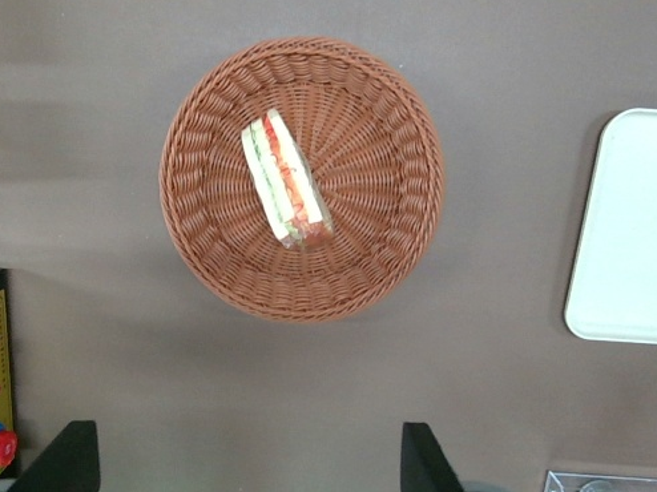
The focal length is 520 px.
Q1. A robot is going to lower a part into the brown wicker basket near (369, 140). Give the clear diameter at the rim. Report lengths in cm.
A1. 27.4 centimetres.

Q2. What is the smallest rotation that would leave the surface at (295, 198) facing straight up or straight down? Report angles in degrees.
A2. 37 degrees.

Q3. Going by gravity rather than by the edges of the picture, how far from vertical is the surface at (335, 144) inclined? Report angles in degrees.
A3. 84 degrees.

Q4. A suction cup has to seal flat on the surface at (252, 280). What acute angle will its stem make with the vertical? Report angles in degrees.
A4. 49 degrees.

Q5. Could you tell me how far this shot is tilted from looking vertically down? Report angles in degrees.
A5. 12 degrees.

